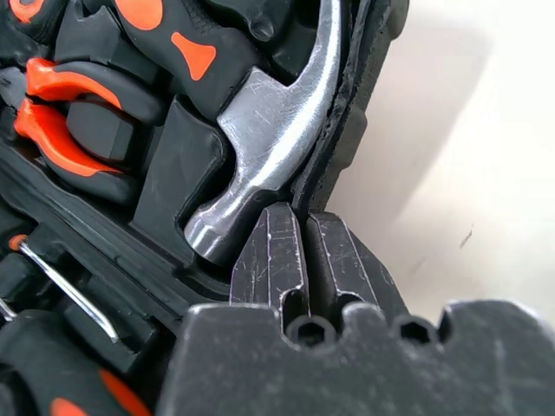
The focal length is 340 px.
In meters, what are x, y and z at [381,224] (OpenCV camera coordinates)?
(0.042, 0.008, 0.133)

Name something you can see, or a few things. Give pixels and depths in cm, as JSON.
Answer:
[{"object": "hammer", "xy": [273, 147], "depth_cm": 10.8}]

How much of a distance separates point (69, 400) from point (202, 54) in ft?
0.423

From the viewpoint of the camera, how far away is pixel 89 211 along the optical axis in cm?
14.5

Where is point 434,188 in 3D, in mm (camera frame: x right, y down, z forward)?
(62, -6, 132)

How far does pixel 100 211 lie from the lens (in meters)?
0.143

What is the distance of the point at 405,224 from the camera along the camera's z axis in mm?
131

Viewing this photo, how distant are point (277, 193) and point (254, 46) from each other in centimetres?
5.0

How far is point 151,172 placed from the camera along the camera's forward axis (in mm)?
137

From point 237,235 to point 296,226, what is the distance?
0.036m

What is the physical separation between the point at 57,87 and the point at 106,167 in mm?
51

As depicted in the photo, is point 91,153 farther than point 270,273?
Yes

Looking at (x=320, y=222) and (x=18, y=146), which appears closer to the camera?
(x=320, y=222)

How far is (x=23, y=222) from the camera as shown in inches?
6.51

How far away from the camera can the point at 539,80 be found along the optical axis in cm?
13.3

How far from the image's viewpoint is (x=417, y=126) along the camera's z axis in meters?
0.142

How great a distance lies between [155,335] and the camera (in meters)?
0.126

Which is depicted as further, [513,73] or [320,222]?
[513,73]
